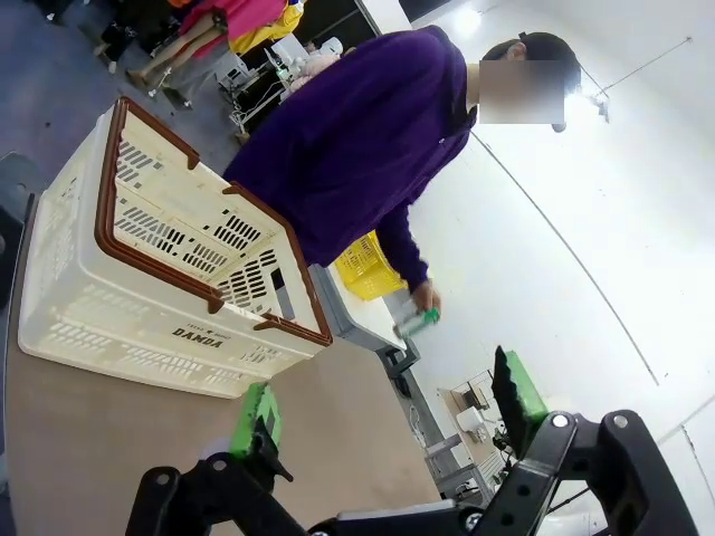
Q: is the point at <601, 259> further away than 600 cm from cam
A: No
